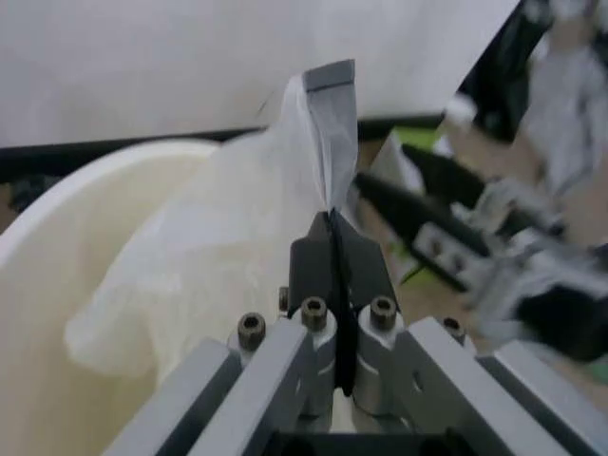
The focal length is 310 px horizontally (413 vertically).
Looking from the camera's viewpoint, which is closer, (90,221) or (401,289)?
(90,221)

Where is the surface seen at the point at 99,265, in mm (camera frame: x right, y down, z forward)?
(-166, 21, 252)

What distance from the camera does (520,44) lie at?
2.875 ft

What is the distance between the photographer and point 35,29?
1.106ft

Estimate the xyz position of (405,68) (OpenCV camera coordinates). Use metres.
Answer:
(0.200, -0.236, 0.599)

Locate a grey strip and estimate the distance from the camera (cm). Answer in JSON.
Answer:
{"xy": [332, 80], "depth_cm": 16.8}

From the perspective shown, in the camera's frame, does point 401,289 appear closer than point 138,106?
No

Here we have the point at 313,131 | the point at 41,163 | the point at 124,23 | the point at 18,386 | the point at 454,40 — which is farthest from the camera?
the point at 454,40

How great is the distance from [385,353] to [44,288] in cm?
23.7

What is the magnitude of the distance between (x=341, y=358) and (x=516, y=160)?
0.99 metres

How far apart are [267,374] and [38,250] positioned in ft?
0.70

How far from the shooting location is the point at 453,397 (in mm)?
65

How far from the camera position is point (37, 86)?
37.9 cm

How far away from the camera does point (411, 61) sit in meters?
0.59

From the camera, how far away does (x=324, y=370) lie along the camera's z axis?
0.09 m

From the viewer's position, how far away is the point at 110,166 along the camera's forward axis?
0.23 metres

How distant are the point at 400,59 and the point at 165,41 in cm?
40.6

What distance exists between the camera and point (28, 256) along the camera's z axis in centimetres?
19.8
